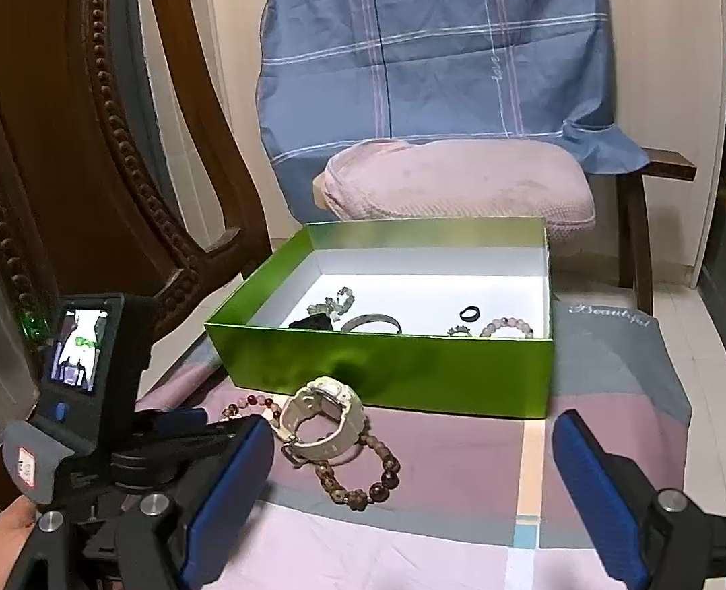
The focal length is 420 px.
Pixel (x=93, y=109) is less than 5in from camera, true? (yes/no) no
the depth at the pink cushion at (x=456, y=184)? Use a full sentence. The pink cushion at (x=456, y=184) appears at a camera distance of 19.7in.
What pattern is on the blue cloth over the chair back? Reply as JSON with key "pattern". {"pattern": "plaid lines"}
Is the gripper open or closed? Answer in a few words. It is open
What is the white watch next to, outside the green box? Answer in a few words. Beaded bracelets
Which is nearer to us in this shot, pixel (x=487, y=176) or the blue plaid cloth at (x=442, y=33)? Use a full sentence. In the depth comparison of pixel (x=487, y=176) and the blue plaid cloth at (x=442, y=33), the closer one is pixel (x=487, y=176).
